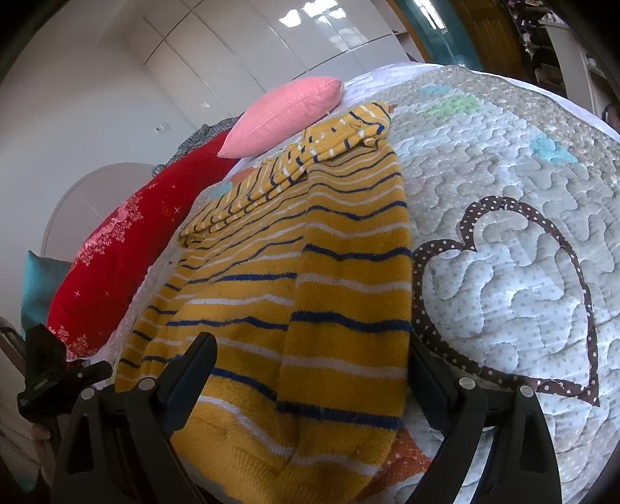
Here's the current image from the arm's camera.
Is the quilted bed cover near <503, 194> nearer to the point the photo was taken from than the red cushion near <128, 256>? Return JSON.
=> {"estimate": true}
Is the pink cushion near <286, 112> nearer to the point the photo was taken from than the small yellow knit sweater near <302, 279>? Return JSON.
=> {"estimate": false}
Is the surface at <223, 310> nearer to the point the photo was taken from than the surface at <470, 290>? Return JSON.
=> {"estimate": false}
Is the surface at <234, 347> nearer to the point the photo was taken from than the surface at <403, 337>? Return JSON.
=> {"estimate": false}
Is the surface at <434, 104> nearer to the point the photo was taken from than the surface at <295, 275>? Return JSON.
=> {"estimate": false}
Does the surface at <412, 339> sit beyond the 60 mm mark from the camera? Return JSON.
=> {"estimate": true}
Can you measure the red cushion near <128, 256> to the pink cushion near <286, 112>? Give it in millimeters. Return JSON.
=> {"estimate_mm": 585}
